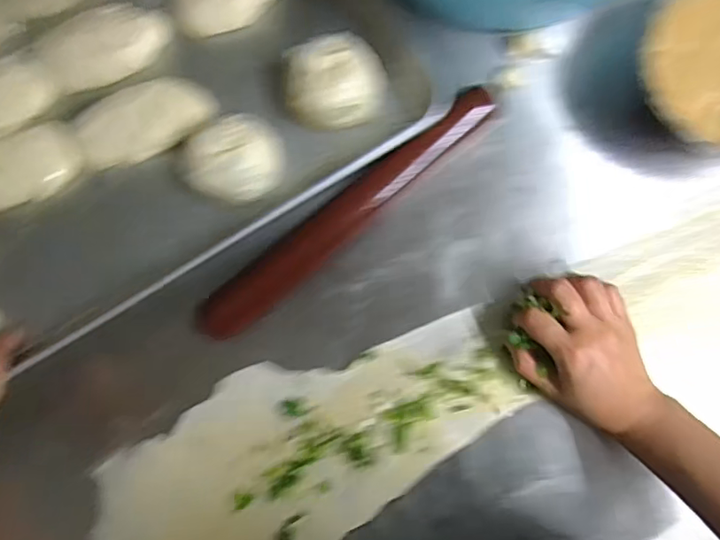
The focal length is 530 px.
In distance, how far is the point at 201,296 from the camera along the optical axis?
0.475 metres

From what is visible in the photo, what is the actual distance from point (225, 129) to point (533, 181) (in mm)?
273

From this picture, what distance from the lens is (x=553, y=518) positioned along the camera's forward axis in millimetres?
447

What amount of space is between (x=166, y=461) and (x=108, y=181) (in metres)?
0.273

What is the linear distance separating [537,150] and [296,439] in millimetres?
333

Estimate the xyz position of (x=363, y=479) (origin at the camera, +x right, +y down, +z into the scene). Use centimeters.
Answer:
(0.3, 18.0, 45.8)

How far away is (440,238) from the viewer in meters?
0.473

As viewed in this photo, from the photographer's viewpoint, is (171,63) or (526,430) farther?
(171,63)

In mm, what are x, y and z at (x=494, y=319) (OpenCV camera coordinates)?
(119, 43, 470)

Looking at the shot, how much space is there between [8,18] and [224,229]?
0.302m

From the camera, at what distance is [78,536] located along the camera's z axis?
47.0cm

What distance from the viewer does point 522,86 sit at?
0.478 metres

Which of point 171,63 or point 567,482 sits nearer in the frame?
point 567,482

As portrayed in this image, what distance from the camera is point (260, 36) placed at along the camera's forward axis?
508mm

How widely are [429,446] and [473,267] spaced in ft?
0.523

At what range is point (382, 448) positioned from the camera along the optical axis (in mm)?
459

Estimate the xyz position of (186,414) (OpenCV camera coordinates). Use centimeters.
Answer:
(-15.7, 13.1, 48.1)

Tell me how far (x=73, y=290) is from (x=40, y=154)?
13.3 cm

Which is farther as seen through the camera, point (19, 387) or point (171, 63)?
point (171, 63)

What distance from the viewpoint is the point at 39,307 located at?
0.505m

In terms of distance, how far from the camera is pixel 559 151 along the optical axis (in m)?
0.474
